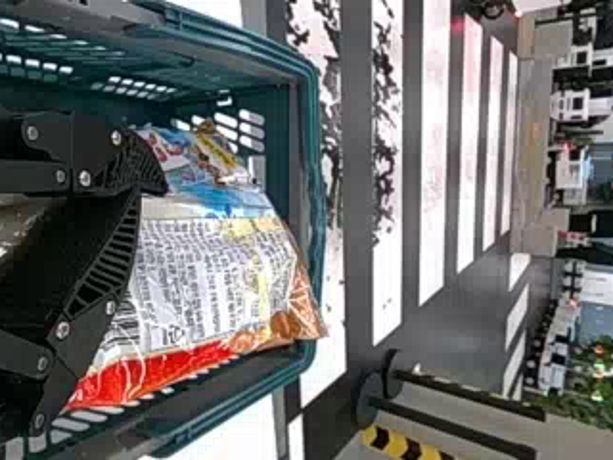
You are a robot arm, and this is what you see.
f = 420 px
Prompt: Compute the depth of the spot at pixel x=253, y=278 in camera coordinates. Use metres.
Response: The spot at pixel x=253, y=278 sits about 0.261 m away.

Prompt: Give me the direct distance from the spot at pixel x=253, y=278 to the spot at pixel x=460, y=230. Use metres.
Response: 3.885 m or so.

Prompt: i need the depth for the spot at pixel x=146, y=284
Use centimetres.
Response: I'd say 22.0 cm.

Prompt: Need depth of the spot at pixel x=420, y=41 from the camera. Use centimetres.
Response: It's 271.4 cm away.

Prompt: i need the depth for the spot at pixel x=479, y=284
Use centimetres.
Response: Estimated at 466.9 cm.

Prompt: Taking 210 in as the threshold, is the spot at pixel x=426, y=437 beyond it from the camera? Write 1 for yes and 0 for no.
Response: 0

